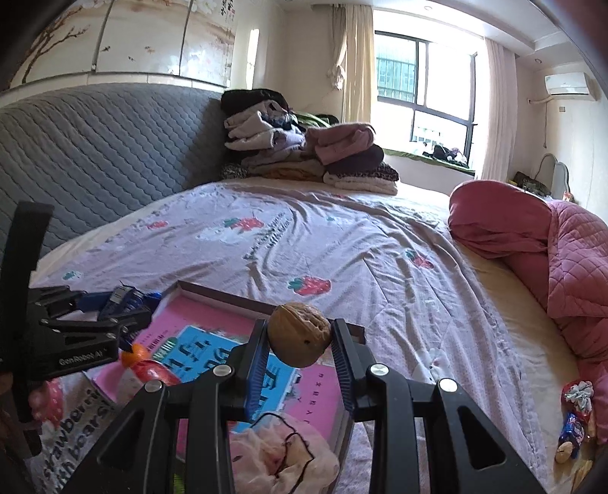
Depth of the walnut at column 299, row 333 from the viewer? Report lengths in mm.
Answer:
Close to 101 millimetres.
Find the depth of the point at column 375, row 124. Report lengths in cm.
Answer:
218.1 centimetres from the camera.
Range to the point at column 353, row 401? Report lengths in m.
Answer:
Approximately 0.064 metres.
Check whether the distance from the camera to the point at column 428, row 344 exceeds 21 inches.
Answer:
No
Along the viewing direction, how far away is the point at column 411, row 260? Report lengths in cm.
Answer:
I'd say 47.4 centimetres.
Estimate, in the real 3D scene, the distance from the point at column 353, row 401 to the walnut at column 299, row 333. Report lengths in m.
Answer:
About 0.043 metres.
